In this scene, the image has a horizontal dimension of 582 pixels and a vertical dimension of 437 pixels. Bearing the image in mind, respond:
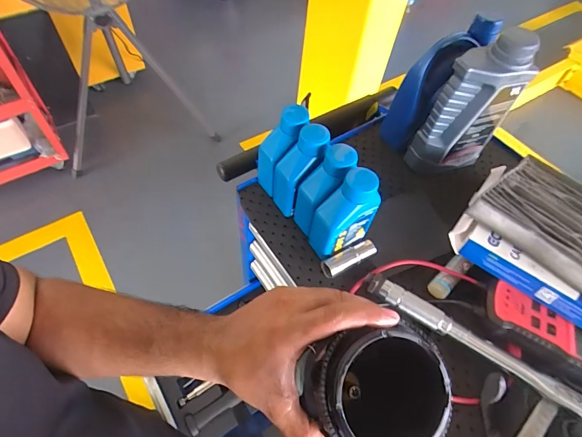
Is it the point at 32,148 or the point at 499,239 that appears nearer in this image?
the point at 499,239

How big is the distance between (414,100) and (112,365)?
0.58m

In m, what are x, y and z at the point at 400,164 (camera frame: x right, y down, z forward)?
(0.194, -0.097, 0.661)

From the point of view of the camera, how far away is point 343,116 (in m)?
0.81

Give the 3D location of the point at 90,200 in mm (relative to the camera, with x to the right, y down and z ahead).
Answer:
(-1070, -98, 1866)

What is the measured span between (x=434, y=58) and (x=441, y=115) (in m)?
0.09

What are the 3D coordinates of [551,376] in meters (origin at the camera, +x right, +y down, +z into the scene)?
(0.311, 0.189, 0.453)

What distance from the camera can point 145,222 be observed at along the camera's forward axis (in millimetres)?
1926

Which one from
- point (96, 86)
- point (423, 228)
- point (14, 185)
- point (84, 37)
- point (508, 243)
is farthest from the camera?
point (96, 86)

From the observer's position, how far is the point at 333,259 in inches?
19.91

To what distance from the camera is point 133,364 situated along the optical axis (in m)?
0.32

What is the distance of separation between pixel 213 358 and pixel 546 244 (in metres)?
0.43

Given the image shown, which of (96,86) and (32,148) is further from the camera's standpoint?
(96,86)

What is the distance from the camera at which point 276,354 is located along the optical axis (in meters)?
0.27

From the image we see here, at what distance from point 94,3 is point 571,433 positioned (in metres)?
1.88

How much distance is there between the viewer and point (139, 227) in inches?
75.66

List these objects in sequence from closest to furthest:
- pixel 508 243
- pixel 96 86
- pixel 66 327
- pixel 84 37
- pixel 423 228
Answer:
pixel 66 327 → pixel 508 243 → pixel 423 228 → pixel 84 37 → pixel 96 86

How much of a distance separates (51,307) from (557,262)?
22.62 inches

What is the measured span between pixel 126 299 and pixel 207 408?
0.44 metres

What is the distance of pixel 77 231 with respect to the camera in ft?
5.49

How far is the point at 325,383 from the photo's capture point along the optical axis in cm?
25.4

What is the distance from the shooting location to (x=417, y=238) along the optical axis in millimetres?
652

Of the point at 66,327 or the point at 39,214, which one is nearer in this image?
the point at 66,327
